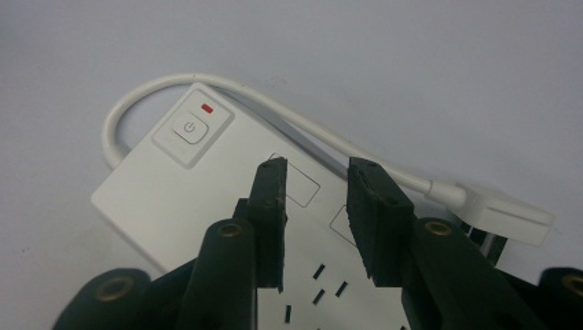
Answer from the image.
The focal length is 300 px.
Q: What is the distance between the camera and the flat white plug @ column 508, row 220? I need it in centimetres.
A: Close to 13.1 cm.
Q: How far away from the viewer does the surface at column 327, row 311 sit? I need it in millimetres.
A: The camera is 131 mm from the surface at column 327, row 311.
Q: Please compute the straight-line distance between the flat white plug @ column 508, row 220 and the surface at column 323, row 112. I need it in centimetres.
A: Just about 10.8 cm.
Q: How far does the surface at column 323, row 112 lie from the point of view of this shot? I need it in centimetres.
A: Somewhere near 18.3 cm.
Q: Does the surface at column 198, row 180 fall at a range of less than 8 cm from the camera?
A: no
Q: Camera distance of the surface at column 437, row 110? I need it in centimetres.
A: Around 18.0 cm.
